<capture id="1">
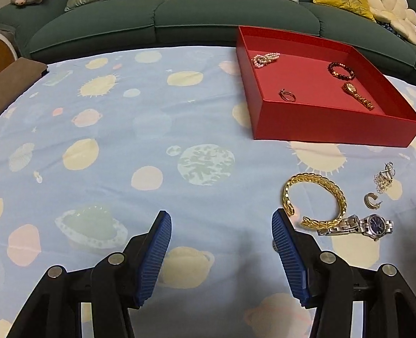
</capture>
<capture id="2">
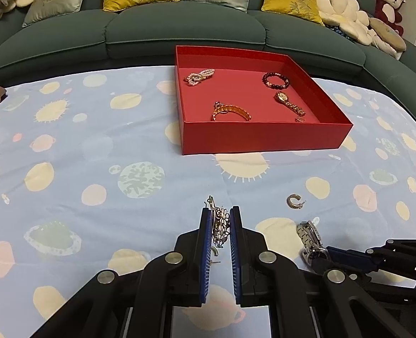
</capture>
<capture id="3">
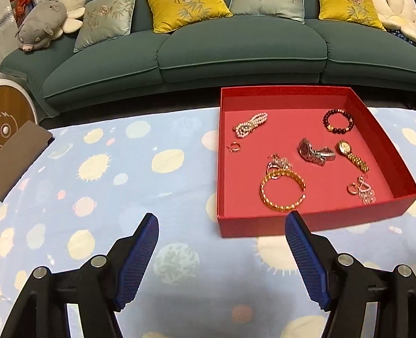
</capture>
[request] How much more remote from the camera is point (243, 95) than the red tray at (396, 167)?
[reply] 143 millimetres
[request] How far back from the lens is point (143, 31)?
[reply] 1026 millimetres
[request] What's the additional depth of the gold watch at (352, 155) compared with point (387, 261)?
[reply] 103 millimetres
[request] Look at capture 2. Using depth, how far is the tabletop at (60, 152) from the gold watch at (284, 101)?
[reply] 358 millimetres
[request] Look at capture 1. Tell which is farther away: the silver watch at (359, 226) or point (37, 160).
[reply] Point (37, 160)
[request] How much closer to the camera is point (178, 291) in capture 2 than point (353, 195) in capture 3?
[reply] 169 millimetres
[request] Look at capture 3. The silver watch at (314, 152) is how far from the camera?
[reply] 281 millimetres
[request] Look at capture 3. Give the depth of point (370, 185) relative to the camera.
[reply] 241 millimetres
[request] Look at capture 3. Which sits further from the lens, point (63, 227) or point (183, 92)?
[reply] Point (183, 92)
